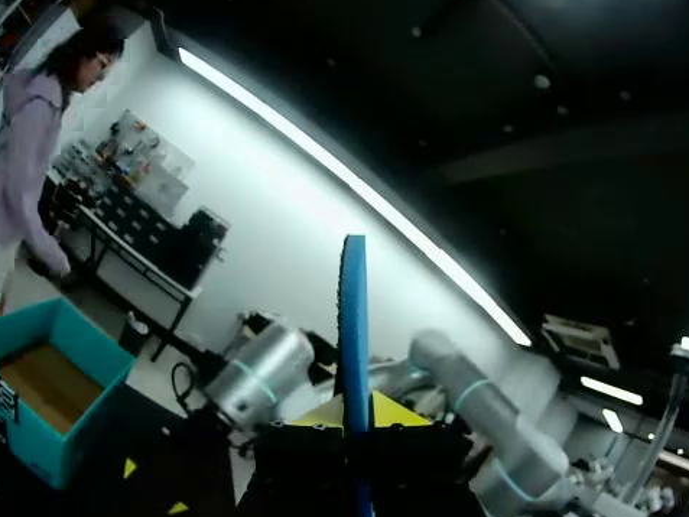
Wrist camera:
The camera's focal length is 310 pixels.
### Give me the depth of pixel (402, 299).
3611 mm

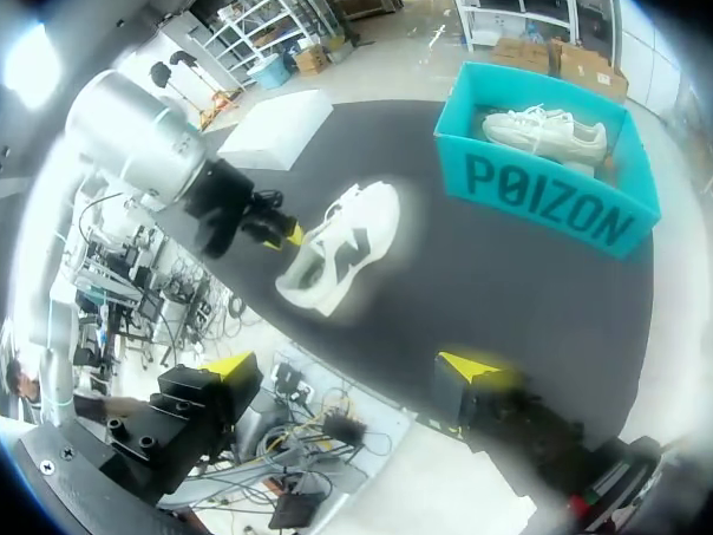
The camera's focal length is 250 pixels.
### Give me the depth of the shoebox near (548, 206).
310 mm

